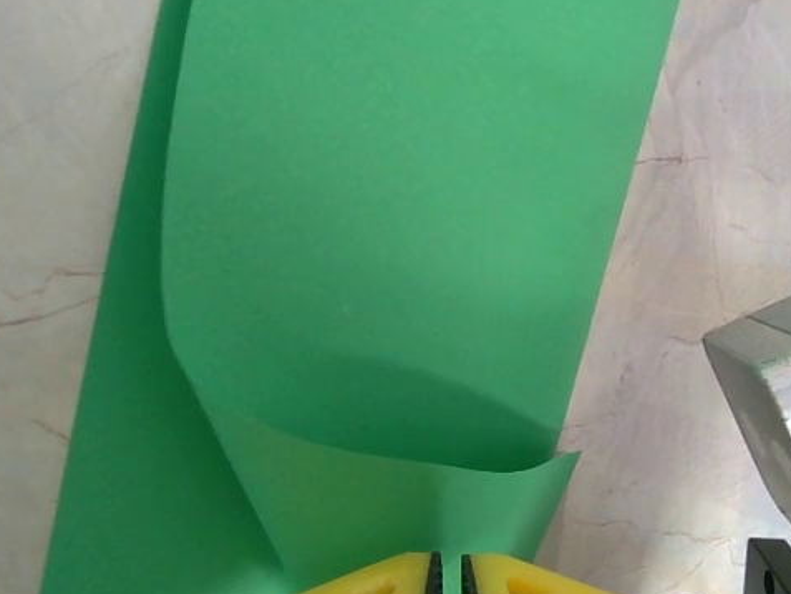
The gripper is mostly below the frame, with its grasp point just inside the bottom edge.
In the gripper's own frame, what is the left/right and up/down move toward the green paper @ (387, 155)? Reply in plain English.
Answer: In gripper coordinates, pointing the fingers straight at the green paper @ (387, 155) calls for a shift of 1.0 cm to the left and 5.4 cm up.
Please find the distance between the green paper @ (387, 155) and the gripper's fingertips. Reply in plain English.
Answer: Measured at the fingertips, my distance to the green paper @ (387, 155) is 6.4 cm.
